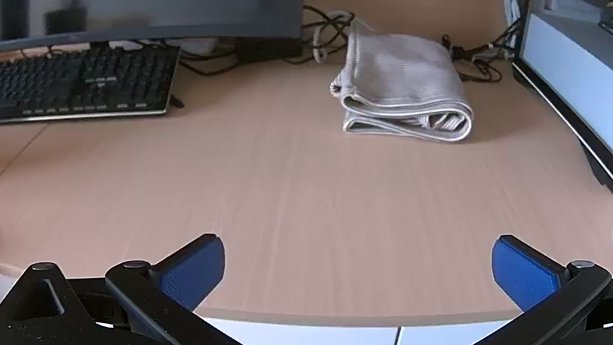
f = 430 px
Input: Give a pixel on a wooden desk, and its distance along the optical axis in inches. Not visible? Then just say 'absent'.
Output: (300,204), 15 in
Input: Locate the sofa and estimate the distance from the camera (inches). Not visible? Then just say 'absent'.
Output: absent
Input: Would you mind estimating how wide the grey ribbed garment is? Round it. Not visible? Then just say 'absent'.
Output: Roughly 6 in
